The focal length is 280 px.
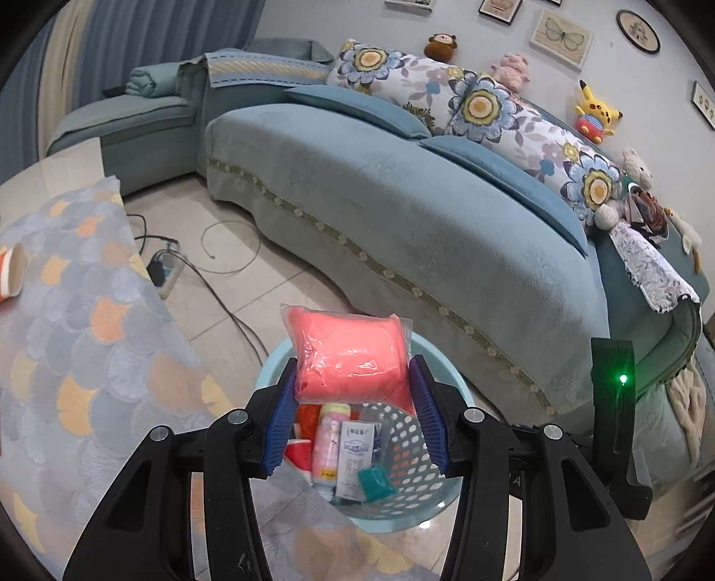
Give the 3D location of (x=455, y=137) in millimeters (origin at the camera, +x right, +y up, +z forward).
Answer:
(353, 577, 836)

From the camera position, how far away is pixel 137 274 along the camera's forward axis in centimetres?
22.5

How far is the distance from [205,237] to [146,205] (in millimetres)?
416

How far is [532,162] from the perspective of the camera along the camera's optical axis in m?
0.770

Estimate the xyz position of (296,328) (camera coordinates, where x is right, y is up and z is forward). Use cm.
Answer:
(-2.6, -1.4, 11.6)

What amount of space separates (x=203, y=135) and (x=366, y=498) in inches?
52.36

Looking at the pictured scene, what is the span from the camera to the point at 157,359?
0.177 metres

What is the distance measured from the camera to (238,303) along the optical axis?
725mm

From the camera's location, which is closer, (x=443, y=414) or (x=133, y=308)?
(x=443, y=414)

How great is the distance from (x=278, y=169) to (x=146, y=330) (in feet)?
2.246

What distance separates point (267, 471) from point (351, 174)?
0.651 metres

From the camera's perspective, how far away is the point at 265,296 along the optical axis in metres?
0.771

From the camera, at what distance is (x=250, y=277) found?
0.806 m

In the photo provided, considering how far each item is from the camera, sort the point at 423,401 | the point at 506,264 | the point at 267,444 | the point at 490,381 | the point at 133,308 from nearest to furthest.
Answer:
the point at 267,444, the point at 423,401, the point at 133,308, the point at 506,264, the point at 490,381

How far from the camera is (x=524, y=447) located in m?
0.062

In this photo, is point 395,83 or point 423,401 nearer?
point 423,401

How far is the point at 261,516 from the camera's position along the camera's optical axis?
0.126 metres

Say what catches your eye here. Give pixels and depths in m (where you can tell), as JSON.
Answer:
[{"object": "blue sofa", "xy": [402, 201], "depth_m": 0.578}, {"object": "pink bottle", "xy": [329, 443], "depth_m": 0.382}, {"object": "tipped orange cup", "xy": [11, 275]}, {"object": "light-blue perforated basket", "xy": [393, 521], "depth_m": 0.192}, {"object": "white carton", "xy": [355, 456], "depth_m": 0.364}]
